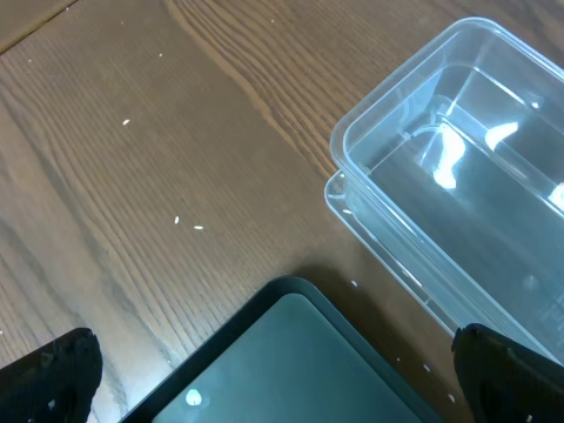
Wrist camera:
Which is closer to where the photo was taken from, point (405,360) or point (33,405)?
point (33,405)

Point (323,115) vs point (205,373), which is nearer the lens?
point (205,373)

Which object, point (72,174) or point (344,348), has more distance to the camera?
point (72,174)

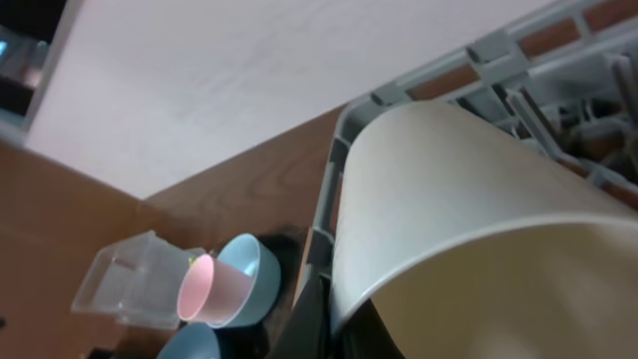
Which is closer to where the photo was taken from, point (620,123) or point (123,251)?
point (620,123)

Point (418,38) vs point (336,331), which is nearer the lens?
point (336,331)

Which object, point (58,215) or point (311,33), has more distance to the camera?
point (58,215)

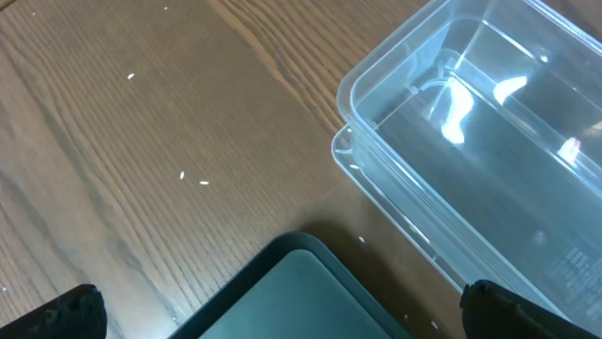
Which is closer to where the photo was taken from, point (21,75) or point (387,336)?
point (387,336)

Which object, point (97,286) or point (308,45), has more distance to the camera?
point (308,45)

